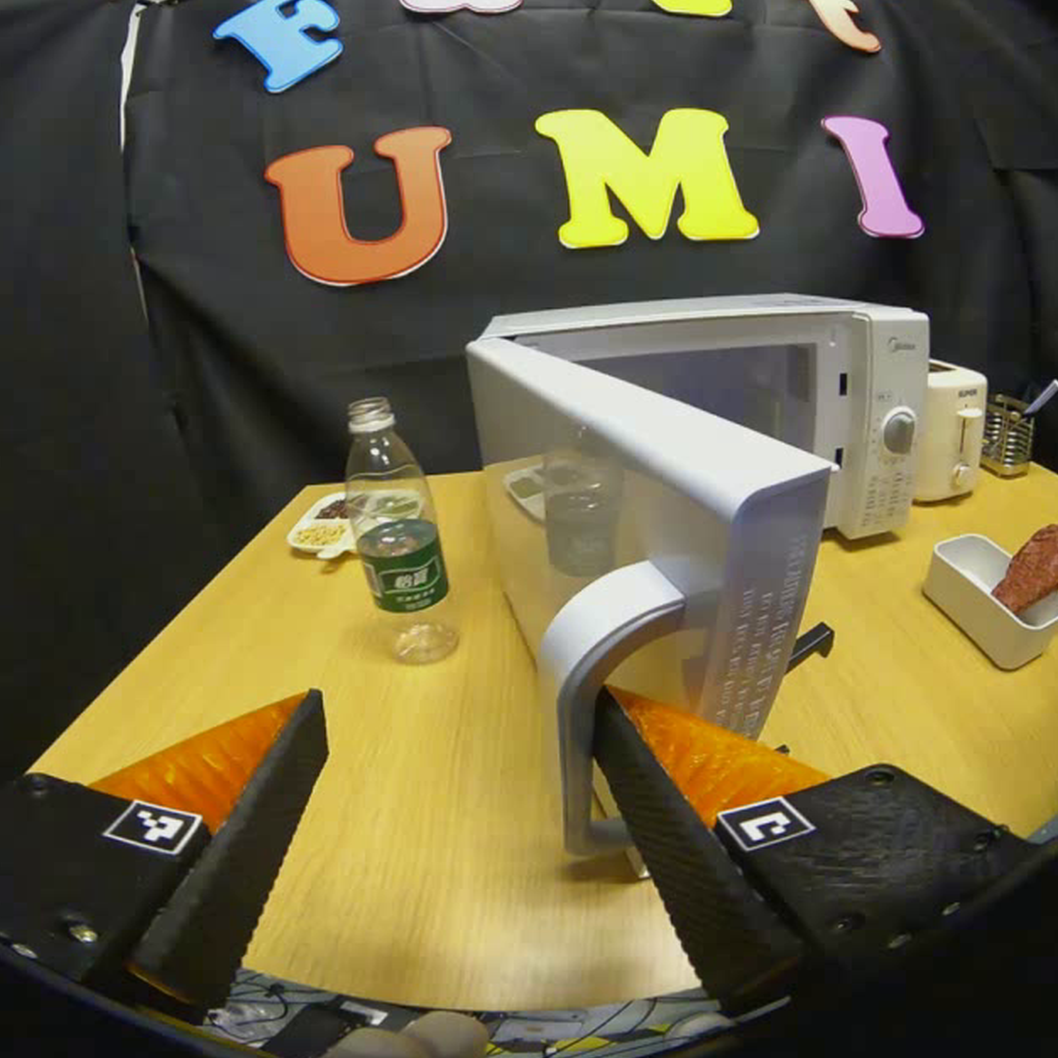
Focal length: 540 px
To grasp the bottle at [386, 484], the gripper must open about fifty-seven millimetres.
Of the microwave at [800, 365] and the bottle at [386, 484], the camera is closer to the bottle.
